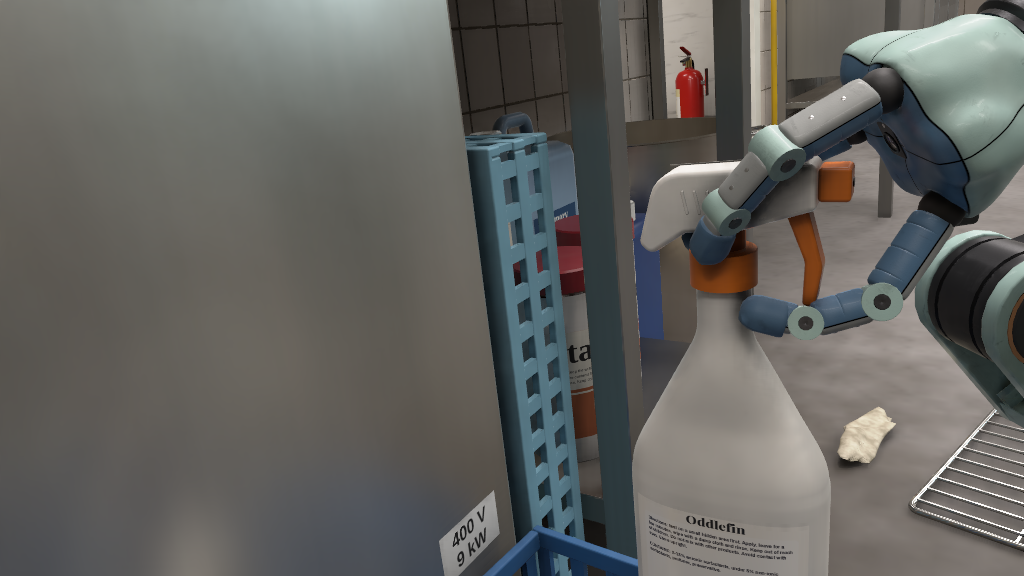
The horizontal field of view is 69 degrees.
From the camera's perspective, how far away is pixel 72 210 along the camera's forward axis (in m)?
0.31

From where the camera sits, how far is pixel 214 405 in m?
0.37

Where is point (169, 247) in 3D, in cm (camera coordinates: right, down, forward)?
(-15.7, -1.9, 34.3)

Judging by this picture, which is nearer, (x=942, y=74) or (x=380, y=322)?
(x=942, y=74)

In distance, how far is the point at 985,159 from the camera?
303 millimetres

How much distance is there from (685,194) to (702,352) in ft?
0.27

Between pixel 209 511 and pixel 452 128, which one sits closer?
pixel 209 511

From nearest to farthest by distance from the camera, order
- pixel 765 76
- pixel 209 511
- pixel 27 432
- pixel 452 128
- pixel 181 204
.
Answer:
1. pixel 27 432
2. pixel 181 204
3. pixel 209 511
4. pixel 452 128
5. pixel 765 76

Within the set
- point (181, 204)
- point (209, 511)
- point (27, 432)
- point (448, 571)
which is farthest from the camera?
point (448, 571)

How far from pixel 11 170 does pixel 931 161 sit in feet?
1.22

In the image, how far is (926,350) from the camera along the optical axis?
1292 millimetres

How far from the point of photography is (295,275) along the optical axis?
0.41m

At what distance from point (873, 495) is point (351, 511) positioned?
2.372ft

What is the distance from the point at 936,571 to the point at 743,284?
61.4 centimetres

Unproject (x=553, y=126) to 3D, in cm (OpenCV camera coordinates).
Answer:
(11.0, -42.7, 197.4)

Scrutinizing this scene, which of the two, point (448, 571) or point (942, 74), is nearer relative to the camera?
point (942, 74)

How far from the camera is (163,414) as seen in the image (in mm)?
347

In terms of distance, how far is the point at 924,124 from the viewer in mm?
310

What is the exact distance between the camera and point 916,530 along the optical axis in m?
0.85

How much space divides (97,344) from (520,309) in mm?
490

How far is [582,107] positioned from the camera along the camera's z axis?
0.61 m

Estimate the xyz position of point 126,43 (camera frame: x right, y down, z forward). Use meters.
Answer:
(-0.165, -0.105, 0.320)

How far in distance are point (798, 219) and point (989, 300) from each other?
279 millimetres
